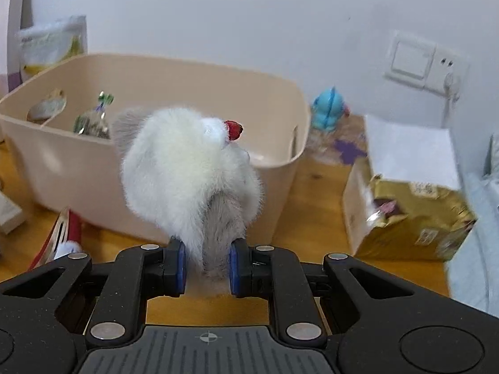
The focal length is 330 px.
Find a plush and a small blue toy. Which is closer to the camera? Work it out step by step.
Plush: pixel (189, 180), depth ~ 12.0 cm
Small blue toy: pixel (328, 106), depth ~ 50.9 cm
Comparison: 12.0 < 50.9
Closer: plush
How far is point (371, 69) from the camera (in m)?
0.552
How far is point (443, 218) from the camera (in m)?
0.270
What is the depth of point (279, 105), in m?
0.391
